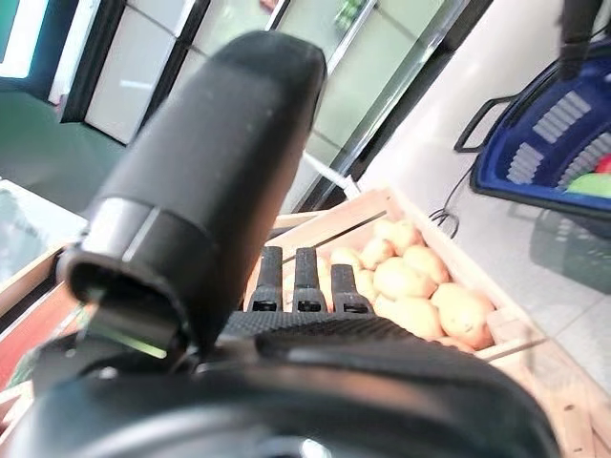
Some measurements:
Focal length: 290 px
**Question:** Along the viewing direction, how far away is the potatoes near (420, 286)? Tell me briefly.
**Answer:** Roughly 41.0 cm.

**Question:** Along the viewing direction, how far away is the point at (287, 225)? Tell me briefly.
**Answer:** Roughly 69.2 cm.

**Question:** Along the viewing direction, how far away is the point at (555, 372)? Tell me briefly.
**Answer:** Roughly 23.1 cm.

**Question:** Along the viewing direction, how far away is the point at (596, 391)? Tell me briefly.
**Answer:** Roughly 20.3 cm.

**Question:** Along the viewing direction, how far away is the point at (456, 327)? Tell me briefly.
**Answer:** Roughly 31.7 cm.

